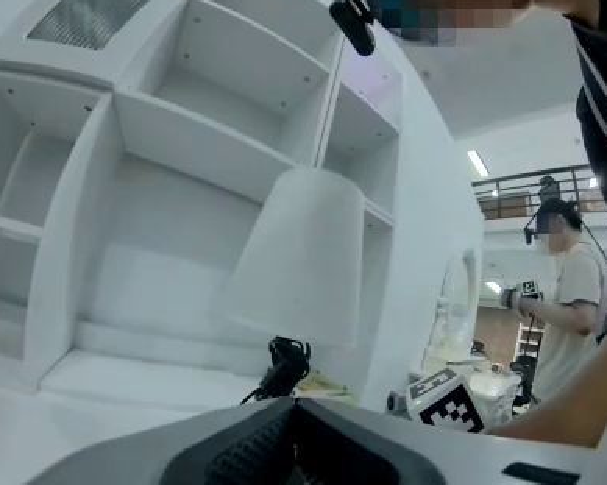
- depth at the spot at pixel (x=309, y=84): 61.5 cm
- the spot at pixel (x=209, y=208) camera range: 61.4 cm
- range to the spot at pixel (x=198, y=183): 60.2 cm
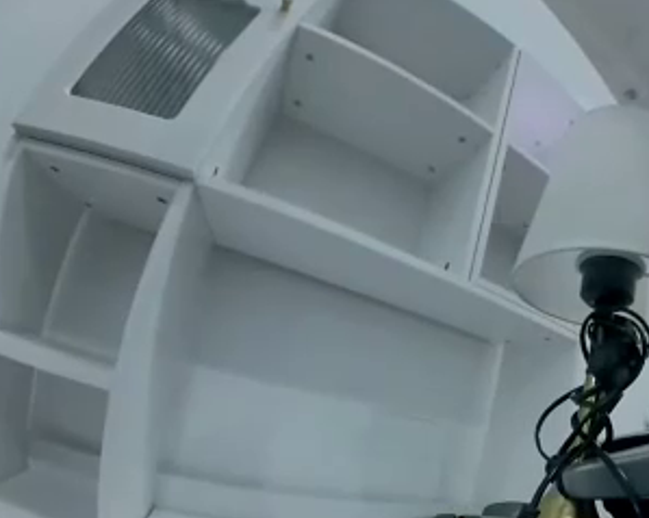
- depth at the spot at pixel (x=404, y=469): 59.9 cm
- the spot at pixel (x=352, y=115) camera range: 69.3 cm
- range to the spot at pixel (x=446, y=376): 67.4 cm
